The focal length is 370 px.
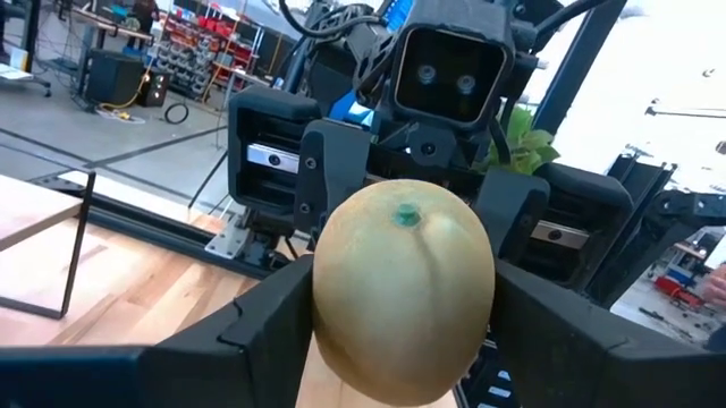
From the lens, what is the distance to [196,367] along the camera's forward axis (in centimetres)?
4.6

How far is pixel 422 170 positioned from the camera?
0.589 feet

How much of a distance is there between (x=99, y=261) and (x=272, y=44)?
404.6 centimetres

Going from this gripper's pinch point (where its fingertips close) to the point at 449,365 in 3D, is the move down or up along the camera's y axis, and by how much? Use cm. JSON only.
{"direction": "down", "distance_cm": 1.7}

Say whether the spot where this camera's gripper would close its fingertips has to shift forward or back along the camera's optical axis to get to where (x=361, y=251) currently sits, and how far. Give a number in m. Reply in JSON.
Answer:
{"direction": "back", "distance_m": 0.026}

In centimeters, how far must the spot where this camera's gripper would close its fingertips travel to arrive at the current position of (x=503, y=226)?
6.2

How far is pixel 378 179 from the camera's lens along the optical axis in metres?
0.180

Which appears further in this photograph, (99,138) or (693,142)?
(693,142)

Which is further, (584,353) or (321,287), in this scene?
(321,287)

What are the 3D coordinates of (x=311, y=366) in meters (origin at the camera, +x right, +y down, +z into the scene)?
(-0.074, 0.215, 0.494)

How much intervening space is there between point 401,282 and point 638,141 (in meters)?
4.633

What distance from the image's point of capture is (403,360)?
8.2 centimetres

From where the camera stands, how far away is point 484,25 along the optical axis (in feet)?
0.506

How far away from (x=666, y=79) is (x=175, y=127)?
5135mm

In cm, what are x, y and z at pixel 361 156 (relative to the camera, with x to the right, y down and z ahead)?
(-0.2, -2.1, 15.5)

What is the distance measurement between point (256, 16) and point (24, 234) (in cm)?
435.9

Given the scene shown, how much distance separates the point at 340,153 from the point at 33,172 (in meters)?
2.850

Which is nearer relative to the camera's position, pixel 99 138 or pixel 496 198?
pixel 496 198

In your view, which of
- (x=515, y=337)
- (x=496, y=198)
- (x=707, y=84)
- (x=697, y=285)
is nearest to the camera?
(x=515, y=337)

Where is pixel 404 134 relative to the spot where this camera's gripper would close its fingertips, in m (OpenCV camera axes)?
(0.009, -0.055, 0.071)

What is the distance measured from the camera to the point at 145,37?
3949mm

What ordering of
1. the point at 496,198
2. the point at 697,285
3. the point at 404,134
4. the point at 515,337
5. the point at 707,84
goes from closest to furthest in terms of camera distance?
the point at 515,337 → the point at 496,198 → the point at 404,134 → the point at 707,84 → the point at 697,285

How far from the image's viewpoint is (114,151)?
289.6 centimetres

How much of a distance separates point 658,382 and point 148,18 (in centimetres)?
500.2

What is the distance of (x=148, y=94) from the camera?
13.347 feet

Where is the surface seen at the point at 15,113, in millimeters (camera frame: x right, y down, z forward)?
(-2703, -723, 2801)

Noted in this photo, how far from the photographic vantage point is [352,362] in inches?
3.39
